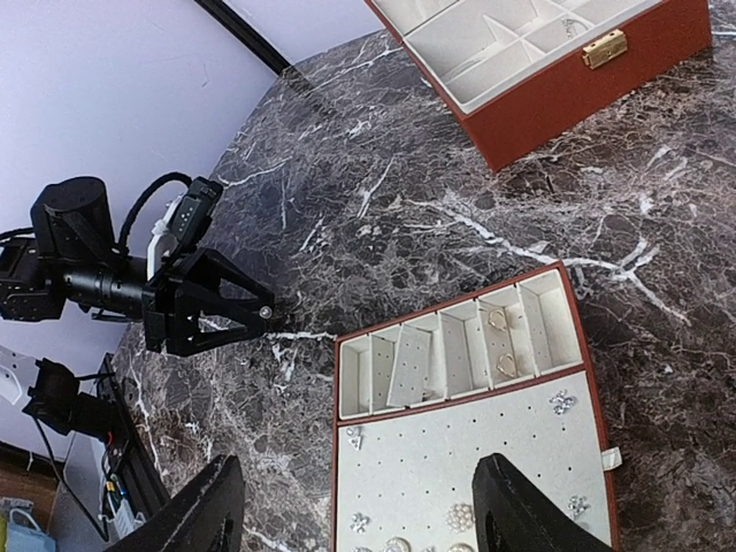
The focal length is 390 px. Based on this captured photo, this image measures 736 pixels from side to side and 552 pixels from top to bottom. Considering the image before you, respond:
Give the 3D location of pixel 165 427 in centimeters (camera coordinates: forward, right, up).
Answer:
(40.6, -22.7, -17.7)

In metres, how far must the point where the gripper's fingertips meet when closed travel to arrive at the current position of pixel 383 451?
0.121

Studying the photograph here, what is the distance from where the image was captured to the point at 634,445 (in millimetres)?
144

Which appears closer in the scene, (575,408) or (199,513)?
(199,513)

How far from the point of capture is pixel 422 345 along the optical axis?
238 mm

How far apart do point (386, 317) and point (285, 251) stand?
0.167 meters

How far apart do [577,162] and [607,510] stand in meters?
0.214

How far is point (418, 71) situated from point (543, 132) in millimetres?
222

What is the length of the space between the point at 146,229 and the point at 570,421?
0.754 meters

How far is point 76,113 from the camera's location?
55.6 centimetres

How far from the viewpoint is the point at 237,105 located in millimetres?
774

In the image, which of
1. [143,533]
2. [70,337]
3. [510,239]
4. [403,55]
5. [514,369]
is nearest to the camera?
[143,533]

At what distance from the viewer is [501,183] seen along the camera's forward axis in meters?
0.269

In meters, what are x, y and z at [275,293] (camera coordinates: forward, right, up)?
(0.380, -0.080, -0.016)

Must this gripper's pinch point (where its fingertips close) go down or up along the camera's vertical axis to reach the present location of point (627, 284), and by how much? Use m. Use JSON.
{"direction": "up", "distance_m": 0.048}

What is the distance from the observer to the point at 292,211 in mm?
437

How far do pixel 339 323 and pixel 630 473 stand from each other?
8.95 inches

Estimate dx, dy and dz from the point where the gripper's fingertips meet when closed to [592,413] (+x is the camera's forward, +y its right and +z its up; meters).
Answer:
(0.053, 0.104, -0.008)

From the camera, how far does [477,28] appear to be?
0.333 metres

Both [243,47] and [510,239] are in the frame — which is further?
[243,47]

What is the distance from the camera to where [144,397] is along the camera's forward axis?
1.553 ft

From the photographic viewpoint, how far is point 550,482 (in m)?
0.144

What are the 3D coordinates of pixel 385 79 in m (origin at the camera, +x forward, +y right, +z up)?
(0.453, 0.036, 0.248)

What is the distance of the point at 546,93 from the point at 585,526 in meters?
0.252

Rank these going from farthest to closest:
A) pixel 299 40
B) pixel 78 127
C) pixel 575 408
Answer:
1. pixel 299 40
2. pixel 78 127
3. pixel 575 408

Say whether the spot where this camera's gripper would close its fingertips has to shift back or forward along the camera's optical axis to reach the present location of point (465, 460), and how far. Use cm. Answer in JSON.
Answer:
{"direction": "forward", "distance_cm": 8.1}
